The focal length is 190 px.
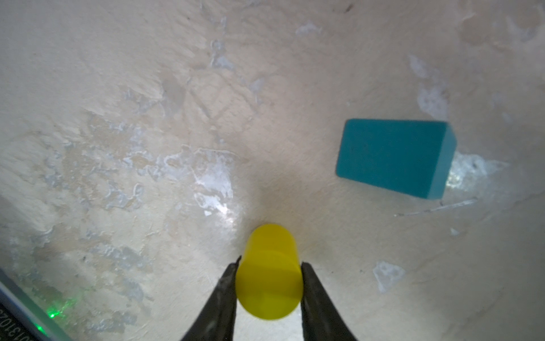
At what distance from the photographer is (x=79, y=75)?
0.110m

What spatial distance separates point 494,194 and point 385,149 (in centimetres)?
7.1

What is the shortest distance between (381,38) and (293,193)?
0.088 m

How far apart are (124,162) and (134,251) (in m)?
0.051

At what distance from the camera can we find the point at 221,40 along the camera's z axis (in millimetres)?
103

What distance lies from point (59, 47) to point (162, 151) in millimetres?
81

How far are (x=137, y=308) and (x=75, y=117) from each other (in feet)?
0.379

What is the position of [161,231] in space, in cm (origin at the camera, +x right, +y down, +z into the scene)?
(-6.6, 3.6, 11.6)

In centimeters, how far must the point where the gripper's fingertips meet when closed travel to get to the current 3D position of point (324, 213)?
4.4

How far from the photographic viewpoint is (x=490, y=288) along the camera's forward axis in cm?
10.6

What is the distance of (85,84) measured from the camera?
0.363 feet

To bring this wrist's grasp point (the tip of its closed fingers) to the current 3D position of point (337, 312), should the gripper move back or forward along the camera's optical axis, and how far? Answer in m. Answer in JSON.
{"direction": "back", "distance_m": 0.029}

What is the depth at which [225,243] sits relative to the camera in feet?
0.374

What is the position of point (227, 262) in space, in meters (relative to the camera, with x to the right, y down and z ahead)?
(-0.025, 0.053, 0.115)

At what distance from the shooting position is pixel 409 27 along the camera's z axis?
9.7 centimetres

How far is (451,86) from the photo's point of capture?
98mm

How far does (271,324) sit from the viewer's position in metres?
0.117

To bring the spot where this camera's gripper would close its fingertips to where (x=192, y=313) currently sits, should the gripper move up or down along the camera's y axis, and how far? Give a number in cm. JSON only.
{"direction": "down", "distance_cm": 3.5}

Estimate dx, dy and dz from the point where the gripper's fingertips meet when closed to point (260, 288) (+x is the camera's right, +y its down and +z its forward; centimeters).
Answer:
(-0.3, -0.3, -1.3)

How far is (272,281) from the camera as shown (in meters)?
0.081

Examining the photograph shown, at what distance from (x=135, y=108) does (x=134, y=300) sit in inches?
4.40

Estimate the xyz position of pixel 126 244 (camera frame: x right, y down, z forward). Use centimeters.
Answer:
(-8.8, 4.4, 11.8)
